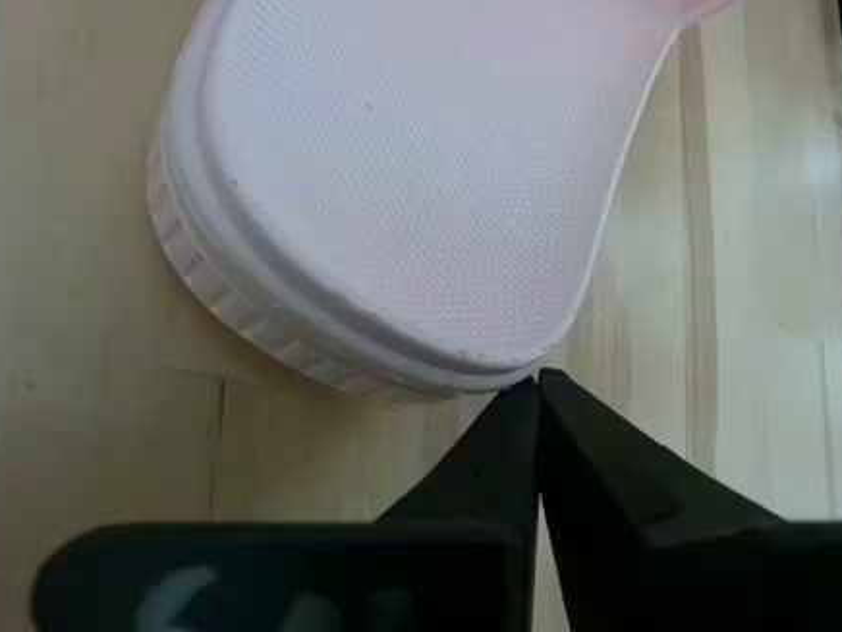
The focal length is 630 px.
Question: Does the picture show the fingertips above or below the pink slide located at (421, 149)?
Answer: Below.

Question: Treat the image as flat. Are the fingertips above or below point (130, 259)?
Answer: Below.

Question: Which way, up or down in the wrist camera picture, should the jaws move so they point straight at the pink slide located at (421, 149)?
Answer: Up.

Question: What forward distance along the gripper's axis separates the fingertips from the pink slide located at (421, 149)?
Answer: About 1.6 cm.

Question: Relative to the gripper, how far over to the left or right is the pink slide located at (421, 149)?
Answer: Left: 2.0 cm.

